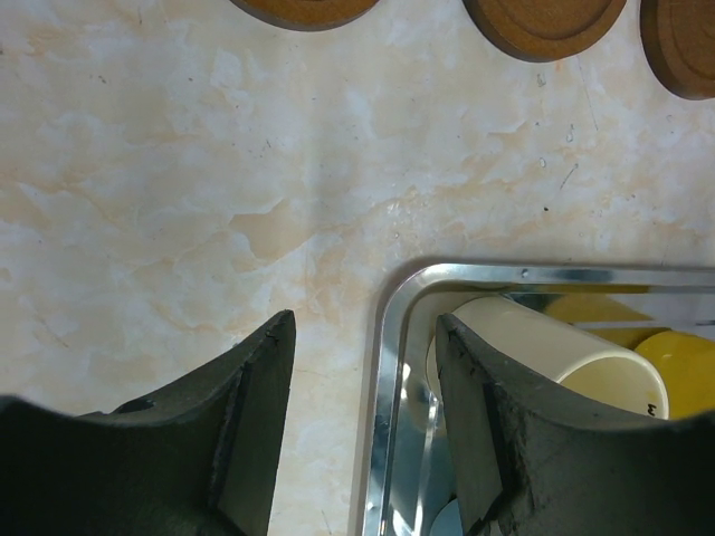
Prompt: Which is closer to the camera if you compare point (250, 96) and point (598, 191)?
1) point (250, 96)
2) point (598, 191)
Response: 1)

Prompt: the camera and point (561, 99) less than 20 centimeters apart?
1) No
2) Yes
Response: 1)

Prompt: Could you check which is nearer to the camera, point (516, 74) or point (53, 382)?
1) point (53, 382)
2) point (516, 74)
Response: 1)

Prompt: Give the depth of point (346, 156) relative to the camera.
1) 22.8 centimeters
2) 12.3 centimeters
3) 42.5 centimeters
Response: 1)

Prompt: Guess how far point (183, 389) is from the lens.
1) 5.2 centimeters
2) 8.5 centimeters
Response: 2)

